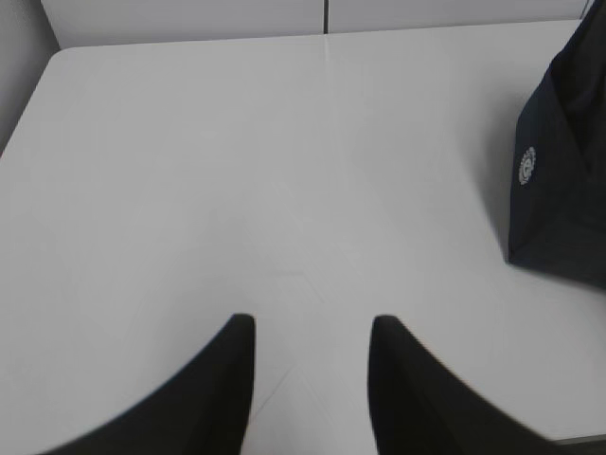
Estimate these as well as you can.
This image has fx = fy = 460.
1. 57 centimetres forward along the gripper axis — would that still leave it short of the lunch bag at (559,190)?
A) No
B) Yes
A)
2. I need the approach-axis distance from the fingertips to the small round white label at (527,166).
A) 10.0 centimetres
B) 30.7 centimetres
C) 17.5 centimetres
B)
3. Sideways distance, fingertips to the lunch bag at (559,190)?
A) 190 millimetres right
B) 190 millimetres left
A)
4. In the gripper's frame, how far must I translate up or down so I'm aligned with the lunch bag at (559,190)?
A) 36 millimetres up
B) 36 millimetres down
B)
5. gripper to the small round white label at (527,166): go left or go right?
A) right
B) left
A)
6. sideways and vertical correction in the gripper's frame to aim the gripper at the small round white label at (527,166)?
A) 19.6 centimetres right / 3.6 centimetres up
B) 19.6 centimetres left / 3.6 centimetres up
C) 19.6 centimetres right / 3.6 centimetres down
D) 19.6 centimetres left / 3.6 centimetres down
C)
